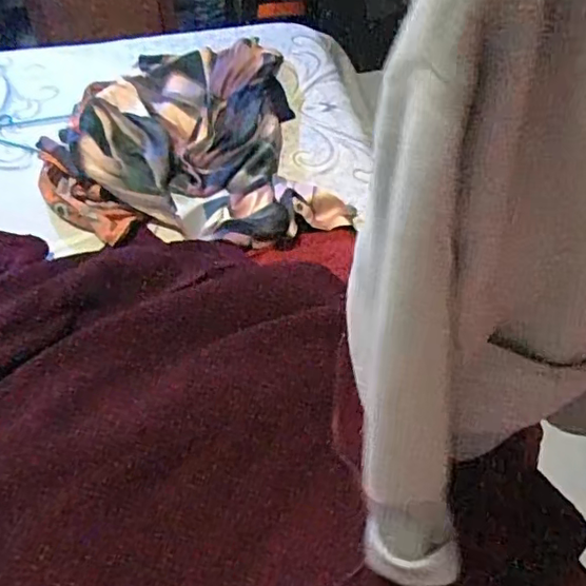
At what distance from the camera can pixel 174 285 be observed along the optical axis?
0.746 meters

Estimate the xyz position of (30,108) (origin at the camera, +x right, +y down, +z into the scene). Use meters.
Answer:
(-0.471, -0.331, 1.113)

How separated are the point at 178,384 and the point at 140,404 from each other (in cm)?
4.5

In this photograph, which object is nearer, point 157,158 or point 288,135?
point 157,158

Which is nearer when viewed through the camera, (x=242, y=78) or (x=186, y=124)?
(x=186, y=124)

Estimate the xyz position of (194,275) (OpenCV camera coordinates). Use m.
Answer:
(-0.120, -0.021, 0.757)

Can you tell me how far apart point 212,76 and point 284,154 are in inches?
8.56

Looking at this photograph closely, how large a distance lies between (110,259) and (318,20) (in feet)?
4.534

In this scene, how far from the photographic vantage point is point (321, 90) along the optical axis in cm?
115.5

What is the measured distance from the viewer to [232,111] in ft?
3.395

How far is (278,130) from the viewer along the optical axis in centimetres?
106.6

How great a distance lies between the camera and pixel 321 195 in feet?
2.993

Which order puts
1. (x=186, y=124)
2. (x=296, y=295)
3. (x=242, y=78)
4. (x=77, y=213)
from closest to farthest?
(x=296, y=295), (x=77, y=213), (x=186, y=124), (x=242, y=78)

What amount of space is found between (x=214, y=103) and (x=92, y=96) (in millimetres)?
200

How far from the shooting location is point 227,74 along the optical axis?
3.765 feet

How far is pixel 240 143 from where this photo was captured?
1.012 m

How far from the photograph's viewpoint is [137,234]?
3.058 feet

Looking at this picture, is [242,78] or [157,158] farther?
[242,78]

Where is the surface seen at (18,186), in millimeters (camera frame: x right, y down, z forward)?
(-438, -170, 990)

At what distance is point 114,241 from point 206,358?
333 mm

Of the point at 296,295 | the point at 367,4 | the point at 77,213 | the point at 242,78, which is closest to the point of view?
the point at 296,295

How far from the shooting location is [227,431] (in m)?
0.646

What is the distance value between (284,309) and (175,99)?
546 millimetres
